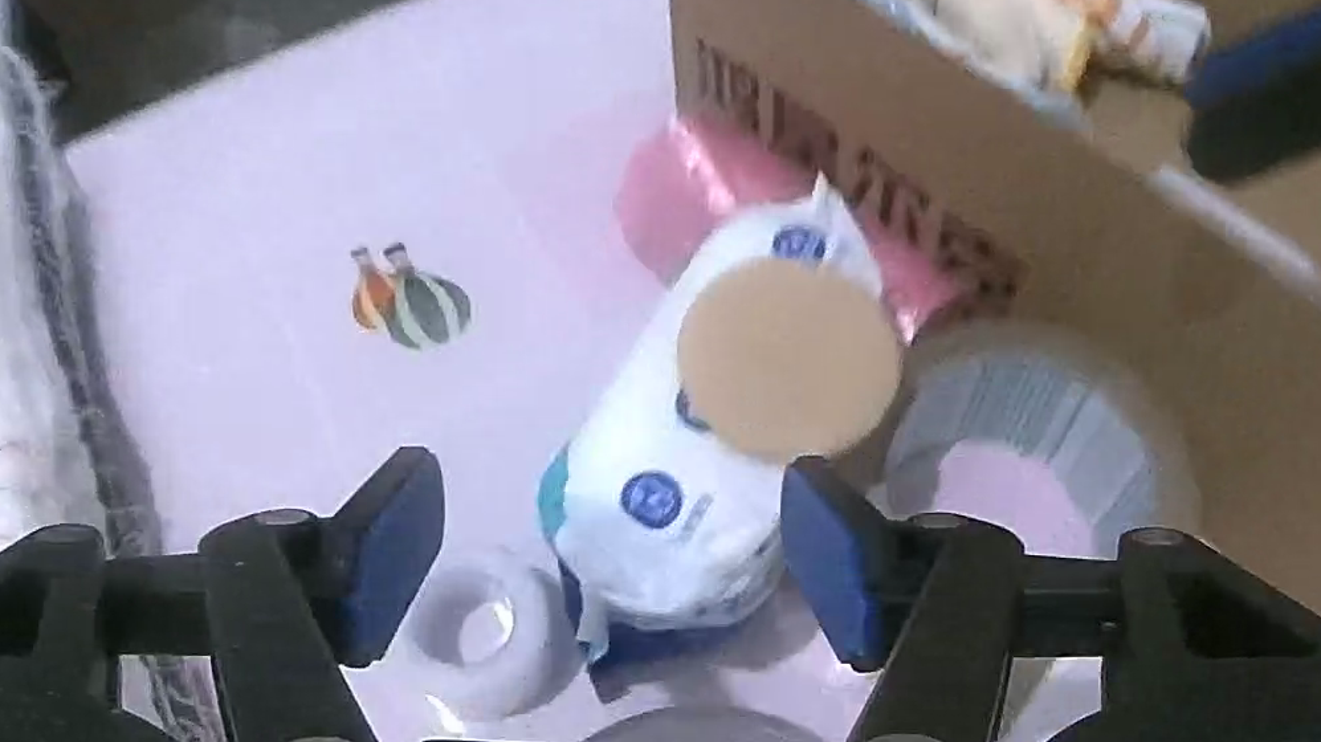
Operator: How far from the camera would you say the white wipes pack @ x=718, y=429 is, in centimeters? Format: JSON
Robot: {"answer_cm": 21.7}
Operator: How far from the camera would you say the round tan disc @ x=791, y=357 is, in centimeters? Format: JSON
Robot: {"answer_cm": 22.5}
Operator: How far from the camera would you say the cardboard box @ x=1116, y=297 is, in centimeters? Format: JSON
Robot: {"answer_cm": 24.4}
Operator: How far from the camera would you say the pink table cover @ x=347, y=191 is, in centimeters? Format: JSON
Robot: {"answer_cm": 38.2}
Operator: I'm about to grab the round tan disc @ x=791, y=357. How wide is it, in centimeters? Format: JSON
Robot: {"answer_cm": 5.1}
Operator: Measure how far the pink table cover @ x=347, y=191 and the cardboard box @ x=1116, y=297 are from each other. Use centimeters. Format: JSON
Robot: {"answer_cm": 28.1}
